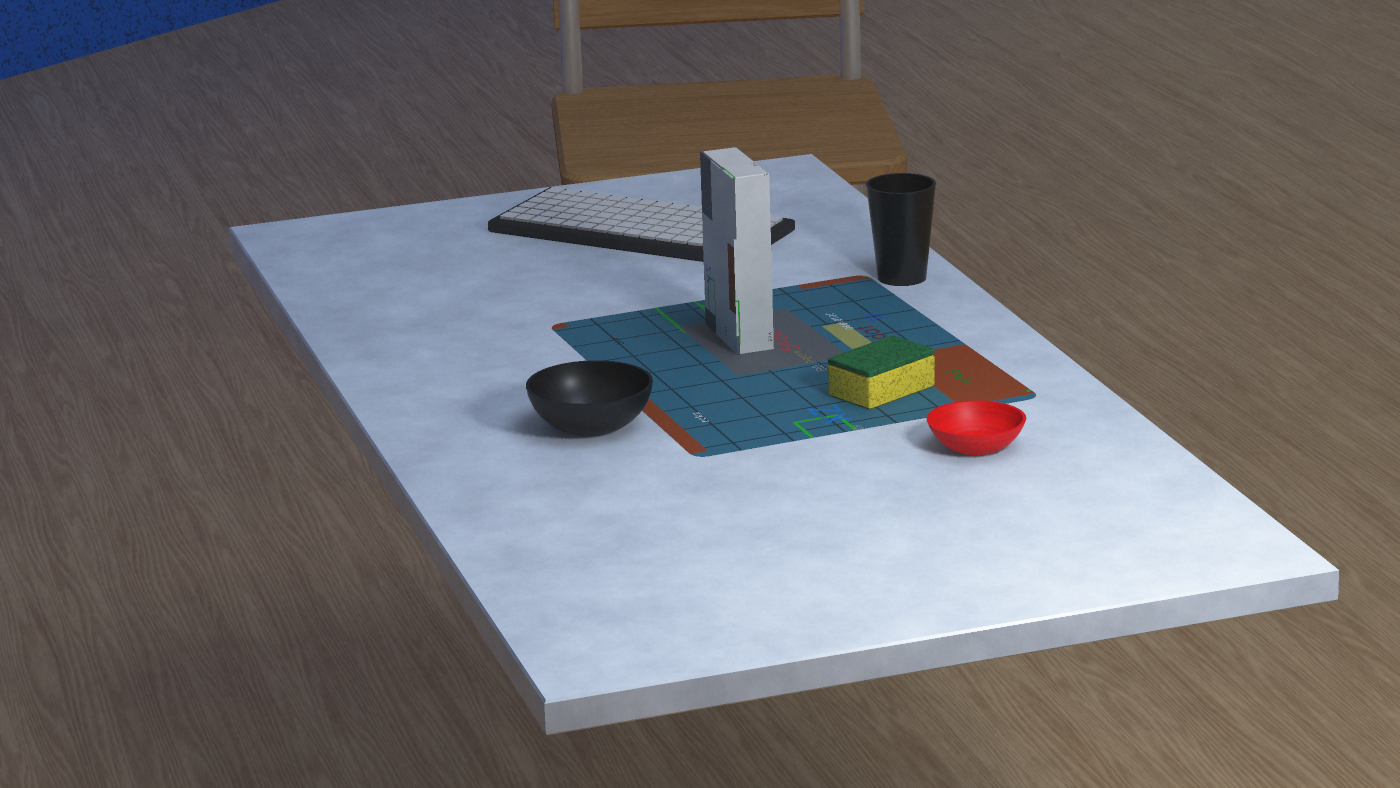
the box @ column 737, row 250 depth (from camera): 11.0 feet
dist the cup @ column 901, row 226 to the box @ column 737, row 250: 0.8 feet
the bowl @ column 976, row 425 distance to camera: 10.4 feet
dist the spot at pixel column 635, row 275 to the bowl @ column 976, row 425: 1.9 feet
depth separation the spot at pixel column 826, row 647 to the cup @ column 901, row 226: 2.5 feet
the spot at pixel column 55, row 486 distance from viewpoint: 15.6 feet
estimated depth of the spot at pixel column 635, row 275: 11.9 feet
